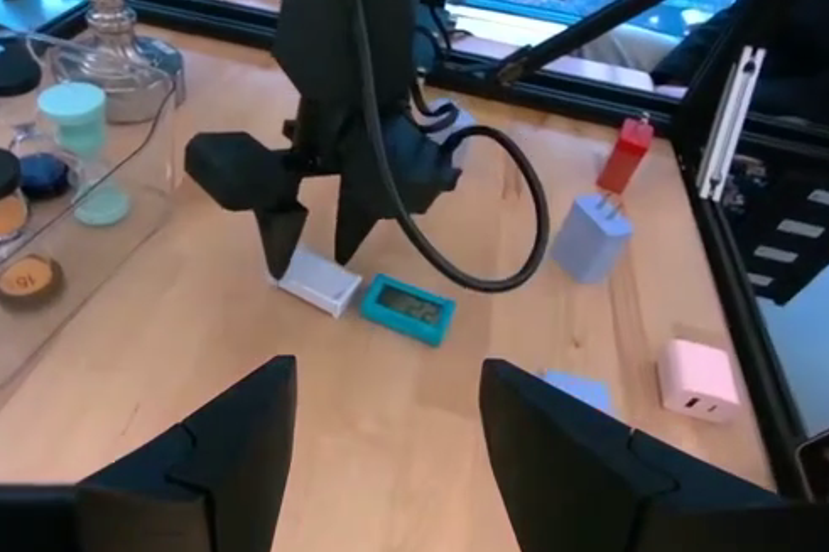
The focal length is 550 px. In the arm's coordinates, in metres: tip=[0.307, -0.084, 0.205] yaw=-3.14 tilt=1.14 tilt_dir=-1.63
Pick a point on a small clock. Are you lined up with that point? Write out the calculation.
Small clock: at (400, 306)
Going straight down, the gripper lands: below the image
Error right in the image ≈ 0.062 m
Error up in the image ≈ 0.206 m
Image right, in the arm's axes = (cos(yaw), sin(yaw)) = (cos(-3.14), sin(-3.14)) = (-1.000, -0.002)
Image up, in the arm's axes = (-sin(yaw), cos(yaw)) = (0.002, -1.000)
Move = error right * image right + error up * image up = 0.062 * (-1.000, -0.002) + 0.206 * (0.002, -1.000) = (-0.062, -0.206) m
New position = tip + move = (0.307, -0.084) + (-0.062, -0.206) = (0.245, -0.290) m
Distance to move = sqrt((-0.062)^2 + (-0.206)^2) = 0.215 m
Lined up (within 0.02 m)? 0.215 >= 0.02, so no
